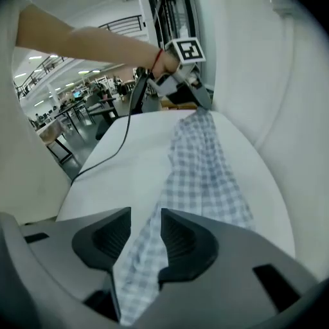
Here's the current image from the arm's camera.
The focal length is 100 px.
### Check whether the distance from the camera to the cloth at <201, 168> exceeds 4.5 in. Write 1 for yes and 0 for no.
1

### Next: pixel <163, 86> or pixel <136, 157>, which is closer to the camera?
Pixel <163, 86>

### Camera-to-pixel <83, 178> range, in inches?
Approximately 9 in

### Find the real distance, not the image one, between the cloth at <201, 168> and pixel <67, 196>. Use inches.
Approximately 15 in

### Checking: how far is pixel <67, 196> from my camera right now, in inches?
Approximately 7 in

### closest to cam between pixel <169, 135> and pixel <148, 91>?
Pixel <169, 135>

